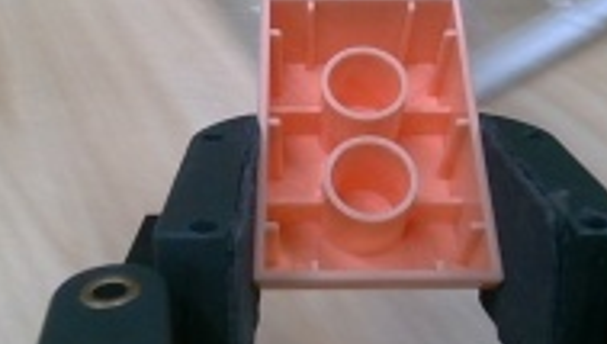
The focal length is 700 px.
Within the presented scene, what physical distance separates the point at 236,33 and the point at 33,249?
0.268 ft

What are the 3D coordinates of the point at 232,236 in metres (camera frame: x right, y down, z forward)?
(-0.007, 0.006, 0.071)

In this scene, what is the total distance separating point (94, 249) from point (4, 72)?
0.063 meters

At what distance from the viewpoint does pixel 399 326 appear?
15.3cm

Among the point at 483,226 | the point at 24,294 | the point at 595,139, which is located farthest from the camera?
the point at 595,139

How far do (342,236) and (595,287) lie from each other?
0.030 m

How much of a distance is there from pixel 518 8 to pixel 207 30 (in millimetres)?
94

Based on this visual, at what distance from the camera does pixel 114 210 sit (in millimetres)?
167

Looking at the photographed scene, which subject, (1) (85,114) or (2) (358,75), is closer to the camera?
(2) (358,75)

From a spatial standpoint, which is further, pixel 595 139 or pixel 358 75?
pixel 595 139

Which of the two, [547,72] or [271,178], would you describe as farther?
[547,72]

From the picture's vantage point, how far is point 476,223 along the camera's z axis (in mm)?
87

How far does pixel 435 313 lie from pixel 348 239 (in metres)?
0.076

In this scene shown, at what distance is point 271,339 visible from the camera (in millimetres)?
151

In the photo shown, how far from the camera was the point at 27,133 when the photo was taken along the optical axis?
0.587ft

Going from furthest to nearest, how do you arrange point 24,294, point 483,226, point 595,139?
1. point 595,139
2. point 24,294
3. point 483,226

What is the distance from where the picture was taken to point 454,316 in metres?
0.155

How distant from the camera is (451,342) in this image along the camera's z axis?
152mm

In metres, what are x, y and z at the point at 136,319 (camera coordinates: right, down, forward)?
(-0.015, 0.013, 0.063)

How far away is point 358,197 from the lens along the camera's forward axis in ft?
0.304

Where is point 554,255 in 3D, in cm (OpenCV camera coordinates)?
(2.5, 0.8, 7.1)

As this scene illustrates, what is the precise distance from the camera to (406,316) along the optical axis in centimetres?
15.5

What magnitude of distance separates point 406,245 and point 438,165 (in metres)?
0.013
